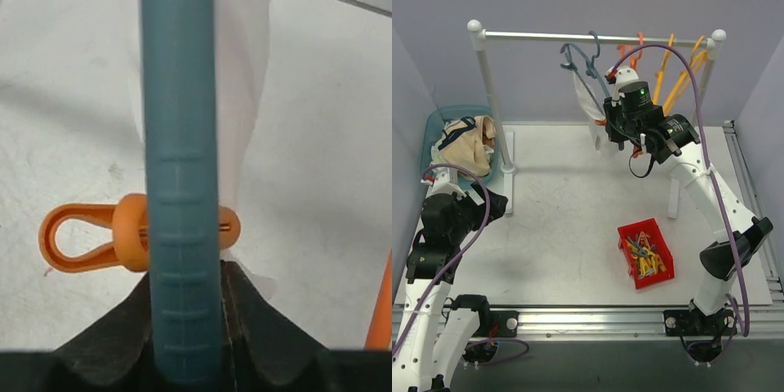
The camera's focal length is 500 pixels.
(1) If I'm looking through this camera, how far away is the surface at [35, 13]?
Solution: Close to 53.8 centimetres.
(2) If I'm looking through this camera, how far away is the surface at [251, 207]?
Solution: Close to 48.7 centimetres.
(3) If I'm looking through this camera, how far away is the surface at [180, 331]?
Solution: Close to 8.4 centimetres.
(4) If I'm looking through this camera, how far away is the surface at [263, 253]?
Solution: Close to 47.8 centimetres.
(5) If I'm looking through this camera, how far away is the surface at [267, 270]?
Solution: Close to 47.5 centimetres.
